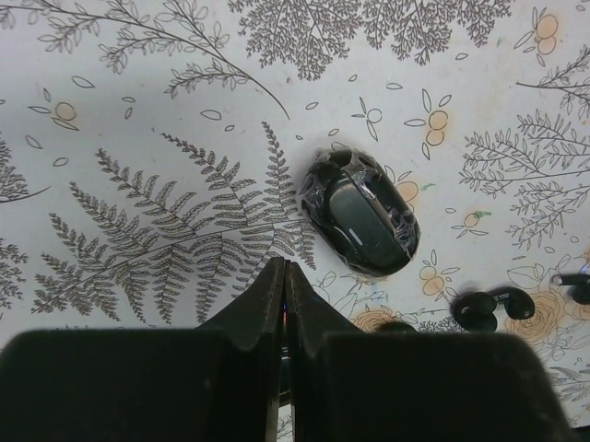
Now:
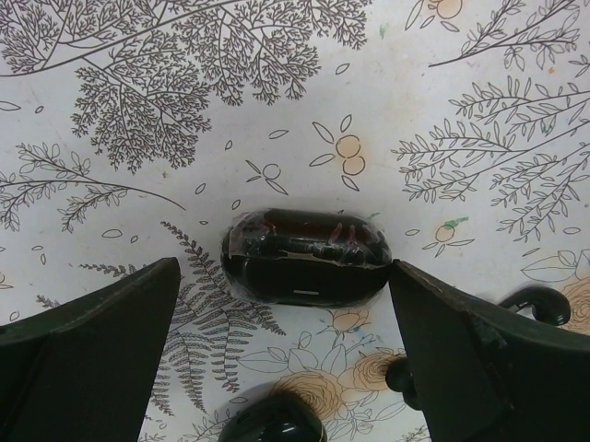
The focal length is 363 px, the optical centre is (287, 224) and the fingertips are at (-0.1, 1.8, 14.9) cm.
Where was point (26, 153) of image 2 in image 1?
[172, 2]
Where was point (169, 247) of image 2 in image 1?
[257, 148]
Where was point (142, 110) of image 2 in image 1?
[299, 14]
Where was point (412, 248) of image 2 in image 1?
[445, 224]
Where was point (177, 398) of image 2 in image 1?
[183, 306]
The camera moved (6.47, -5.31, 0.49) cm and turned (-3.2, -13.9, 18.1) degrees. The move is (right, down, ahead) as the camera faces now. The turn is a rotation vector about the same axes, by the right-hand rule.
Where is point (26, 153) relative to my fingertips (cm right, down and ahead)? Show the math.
In image 1: (172, 2)
Lens distortion: small
Corrected for the turn = (172, 2) rotated by (3.2, 13.9, -18.1) degrees = (197, 22)
Shift in x = 197 - 26 = 171 px
Pixels from centre = 197 - 287 = -90 px
Depth = (focal length * move right - pixels from centre * move ahead) / shift = (363 * 6.47 - (-90) * 0.49) / 171 = (2348.61 - (-44.1)) / 171 = 2392.71 / 171 = 14.0 cm
Right of the camera = (x - centre x) * depth / focal length = (26 - 287) * 14.0 / 363 = -10.1 cm
Down from the camera = (y - centre y) * depth / focal length = (153 - 224) * 14.0 / 363 = -2.7 cm
From the fingertips = (right, down, depth) - fingertips = (-10.1, -2.7, 14.0) - (-0.1, 1.8, 14.9) = (-10.0, -4.5, -0.9) cm
If I closed now, would that point be between the fingertips? no
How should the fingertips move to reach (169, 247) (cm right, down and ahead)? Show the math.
In image 1: (257, 148)
Lens distortion: small
Corrected for the turn = (257, 148) rotated by (3.2, 13.9, -18.1) degrees = (318, 126)
Shift in x = 318 - 169 = 149 px
Pixels from centre = 318 - 287 = 31 px
Depth = (focal length * move right - pixels from centre * move ahead) / shift = (363 * 6.47 - 31 * 0.49) / 149 = (2348.61 - 15.19) / 149 = 2333.42 / 149 = 15.7 cm
Right of the camera = (x - centre x) * depth / focal length = (169 - 287) * 15.7 / 363 = -5.1 cm
Down from the camera = (y - centre y) * depth / focal length = (247 - 224) * 15.7 / 363 = 1.0 cm
From the fingertips = (right, down, depth) - fingertips = (-5.1, 1.0, 15.7) - (-0.1, 1.8, 14.9) = (-5.0, -0.8, 0.8) cm
If I closed now, would that point be between the fingertips? maybe
